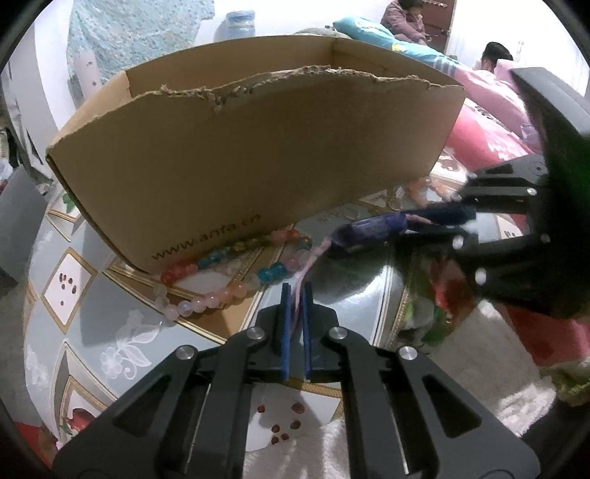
### Which lies at a shorter distance from the camera: the point at (287, 155) or the point at (244, 102)? Use a full sentence.
Measured from the camera, the closer of the point at (287, 155) and the point at (244, 102) is the point at (244, 102).

### Depth ordering question: the point at (114, 213) in front of the point at (377, 112) relative to the camera?
Yes.

### What depth would a depth sensor at the camera report for the point at (364, 116) in millimeters? Use a full sentence.
Along the camera's viewing axis, the point at (364, 116) is 115 mm out.

